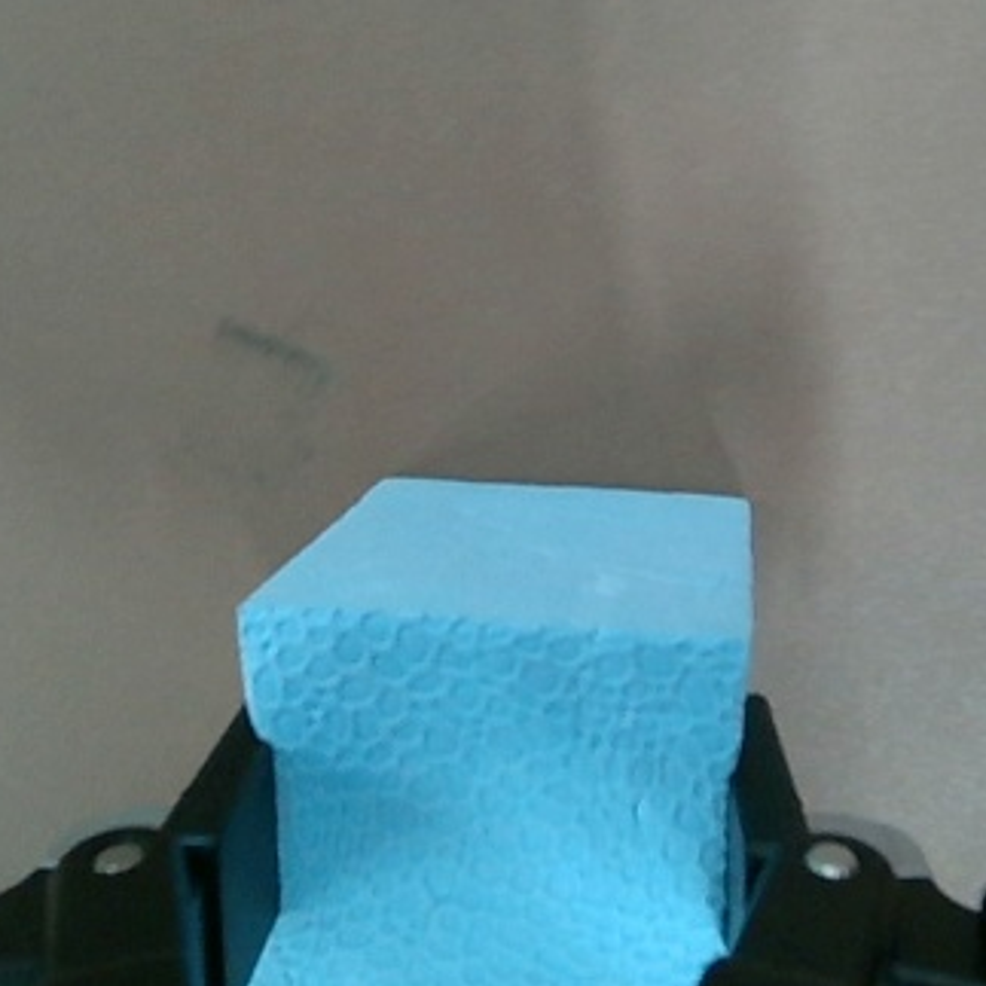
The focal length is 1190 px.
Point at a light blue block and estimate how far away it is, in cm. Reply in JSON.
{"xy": [499, 670], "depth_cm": 13.0}
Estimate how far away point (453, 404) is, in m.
0.191
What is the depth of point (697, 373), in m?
0.186
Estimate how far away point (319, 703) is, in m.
0.133
